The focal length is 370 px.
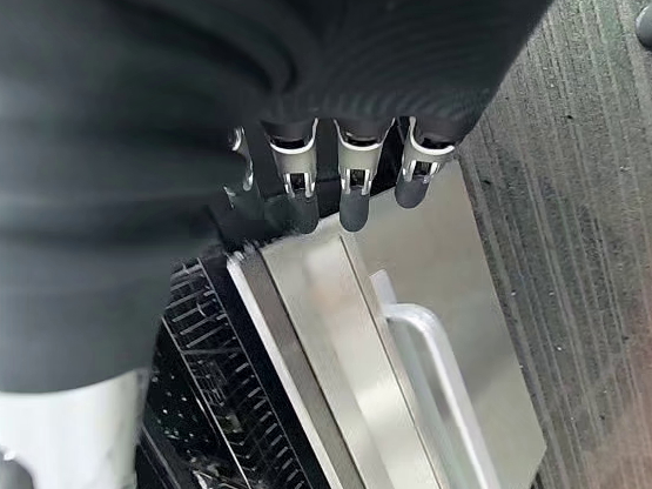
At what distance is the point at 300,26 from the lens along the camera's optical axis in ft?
0.178

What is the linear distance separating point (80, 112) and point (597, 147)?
26.14 inches

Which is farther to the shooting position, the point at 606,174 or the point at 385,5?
the point at 606,174

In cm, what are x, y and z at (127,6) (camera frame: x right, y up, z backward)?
(-2.2, 2.6, -4.2)

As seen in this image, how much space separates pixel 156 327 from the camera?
0.063m

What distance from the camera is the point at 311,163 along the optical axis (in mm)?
129

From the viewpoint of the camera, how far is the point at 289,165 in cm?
12.5

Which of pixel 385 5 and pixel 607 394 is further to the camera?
pixel 607 394

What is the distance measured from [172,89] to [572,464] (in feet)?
3.196

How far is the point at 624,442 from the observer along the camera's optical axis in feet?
2.129

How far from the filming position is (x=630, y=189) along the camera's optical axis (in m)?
0.538

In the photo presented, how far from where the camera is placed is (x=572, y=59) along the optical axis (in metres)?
0.535

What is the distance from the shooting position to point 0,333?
0.049m

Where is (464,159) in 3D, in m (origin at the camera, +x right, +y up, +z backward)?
(0.241, 0.146, -0.660)

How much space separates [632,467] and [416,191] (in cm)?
85.3

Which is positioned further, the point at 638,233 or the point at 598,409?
the point at 598,409

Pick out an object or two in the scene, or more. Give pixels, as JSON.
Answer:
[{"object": "lowered door", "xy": [422, 328]}]

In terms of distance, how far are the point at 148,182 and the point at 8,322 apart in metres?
0.027
